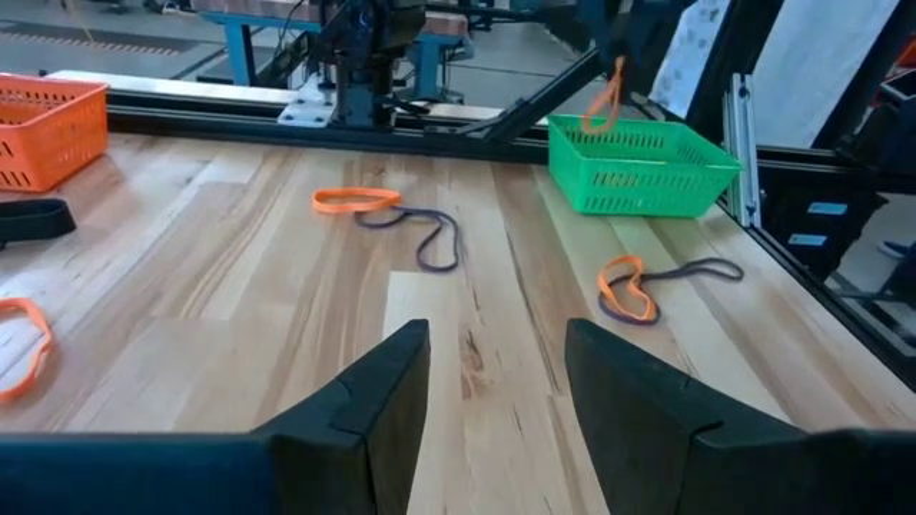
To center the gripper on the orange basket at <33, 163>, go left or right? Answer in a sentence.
I'd say left.

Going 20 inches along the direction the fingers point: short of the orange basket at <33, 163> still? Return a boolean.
False

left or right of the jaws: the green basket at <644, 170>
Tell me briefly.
Right, judging by the image.

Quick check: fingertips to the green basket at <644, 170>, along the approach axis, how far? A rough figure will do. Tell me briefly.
About 12 inches, forward only.

